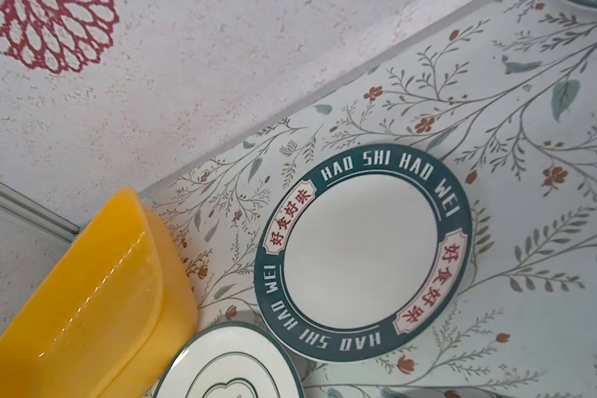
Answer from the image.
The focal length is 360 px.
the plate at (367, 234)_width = 179 mm
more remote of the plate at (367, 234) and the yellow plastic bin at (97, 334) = the yellow plastic bin
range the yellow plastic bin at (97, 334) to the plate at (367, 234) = 389 mm
